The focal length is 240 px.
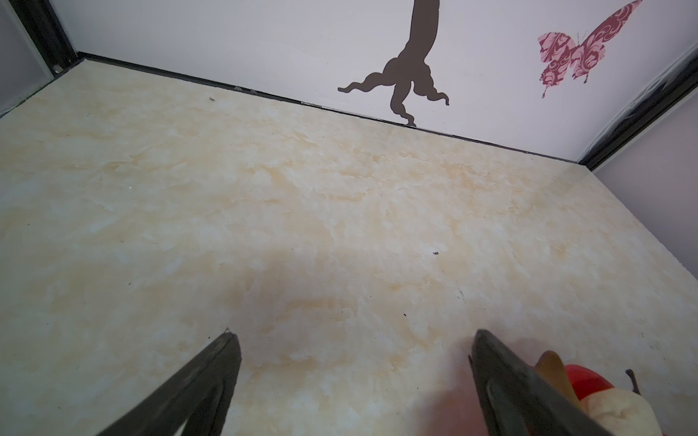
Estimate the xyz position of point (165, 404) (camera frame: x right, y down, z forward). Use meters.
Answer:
(-0.047, 0.046, 0.061)

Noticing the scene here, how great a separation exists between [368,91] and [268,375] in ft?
1.581

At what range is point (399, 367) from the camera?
0.235 meters

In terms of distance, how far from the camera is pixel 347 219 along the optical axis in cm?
32.7

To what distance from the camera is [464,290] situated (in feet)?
1.015

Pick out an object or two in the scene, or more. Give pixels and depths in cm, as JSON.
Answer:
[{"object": "red scalloped fruit bowl", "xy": [584, 375], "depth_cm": 22.8}]

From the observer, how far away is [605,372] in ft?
0.965

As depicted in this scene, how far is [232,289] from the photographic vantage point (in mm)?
237

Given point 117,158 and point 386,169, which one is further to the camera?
point 386,169

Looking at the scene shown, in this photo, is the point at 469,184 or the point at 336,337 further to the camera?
the point at 469,184

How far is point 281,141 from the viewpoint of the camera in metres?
0.386

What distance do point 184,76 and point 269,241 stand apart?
37.2 cm

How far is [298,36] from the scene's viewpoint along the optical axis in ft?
1.410

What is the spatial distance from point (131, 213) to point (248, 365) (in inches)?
7.58

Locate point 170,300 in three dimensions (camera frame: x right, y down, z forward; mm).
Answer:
(-162, 77, 218)

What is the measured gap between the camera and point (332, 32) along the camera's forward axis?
43.2 cm

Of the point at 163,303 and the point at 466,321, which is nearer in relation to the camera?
the point at 163,303

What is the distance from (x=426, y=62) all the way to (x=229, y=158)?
40.8 cm
